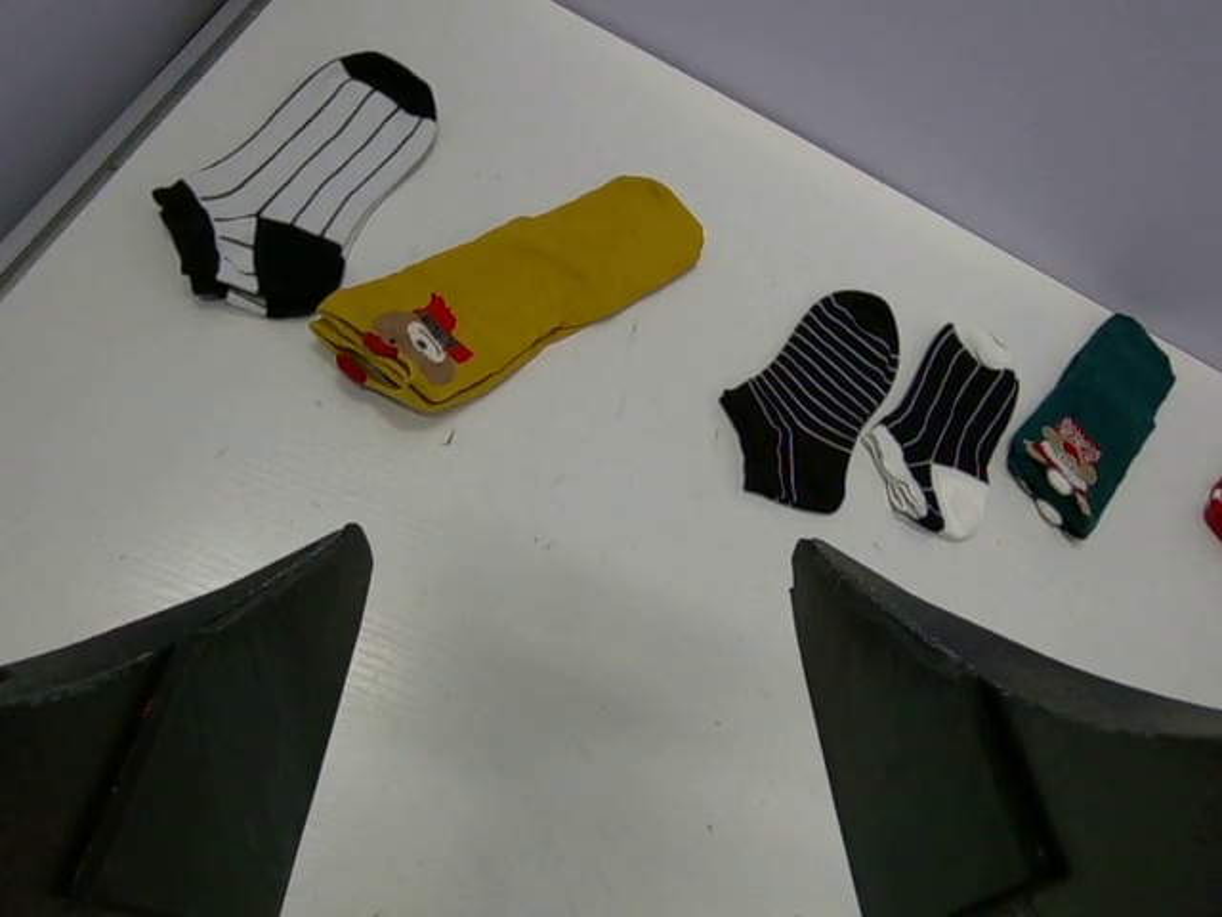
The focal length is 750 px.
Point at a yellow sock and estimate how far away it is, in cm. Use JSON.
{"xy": [443, 329], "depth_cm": 42.2}
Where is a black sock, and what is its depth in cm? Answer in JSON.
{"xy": [799, 415], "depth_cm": 49.5}
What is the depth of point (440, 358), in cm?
41.1
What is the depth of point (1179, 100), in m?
0.521
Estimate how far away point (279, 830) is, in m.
0.112
